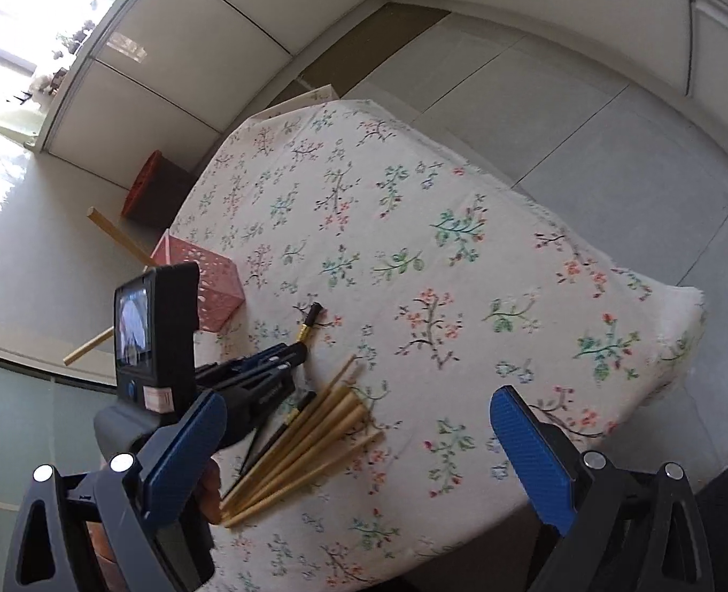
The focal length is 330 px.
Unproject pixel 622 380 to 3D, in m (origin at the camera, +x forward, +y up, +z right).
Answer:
(0.142, -0.048, 0.150)

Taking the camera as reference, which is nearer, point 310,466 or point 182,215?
point 310,466

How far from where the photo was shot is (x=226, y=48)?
32.60 inches

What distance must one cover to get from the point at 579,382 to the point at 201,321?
371mm

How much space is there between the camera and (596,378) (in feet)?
0.501

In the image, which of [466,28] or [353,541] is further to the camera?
[466,28]

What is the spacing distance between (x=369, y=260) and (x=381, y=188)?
0.070 m

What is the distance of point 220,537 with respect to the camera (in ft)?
0.939

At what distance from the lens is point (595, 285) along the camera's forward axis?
16.6 centimetres

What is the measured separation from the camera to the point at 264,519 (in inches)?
10.16

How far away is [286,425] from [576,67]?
80.1 centimetres

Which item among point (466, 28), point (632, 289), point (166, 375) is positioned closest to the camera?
point (166, 375)

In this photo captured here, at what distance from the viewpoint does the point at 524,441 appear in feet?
0.276

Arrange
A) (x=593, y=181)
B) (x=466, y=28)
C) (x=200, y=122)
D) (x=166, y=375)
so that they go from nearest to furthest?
(x=166, y=375), (x=593, y=181), (x=466, y=28), (x=200, y=122)

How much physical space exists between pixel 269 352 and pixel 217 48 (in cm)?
113.3

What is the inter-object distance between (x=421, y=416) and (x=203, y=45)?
1.238 m

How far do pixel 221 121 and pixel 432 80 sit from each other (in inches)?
32.29

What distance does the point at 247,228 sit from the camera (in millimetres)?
399

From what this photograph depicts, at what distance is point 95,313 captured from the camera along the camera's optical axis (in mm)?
654

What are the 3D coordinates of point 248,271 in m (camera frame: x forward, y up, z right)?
(0.371, 0.029, -0.135)

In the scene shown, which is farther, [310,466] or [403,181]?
[403,181]

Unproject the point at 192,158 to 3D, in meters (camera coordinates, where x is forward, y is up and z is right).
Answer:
(1.103, 0.550, -0.681)

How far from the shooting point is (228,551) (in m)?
0.273
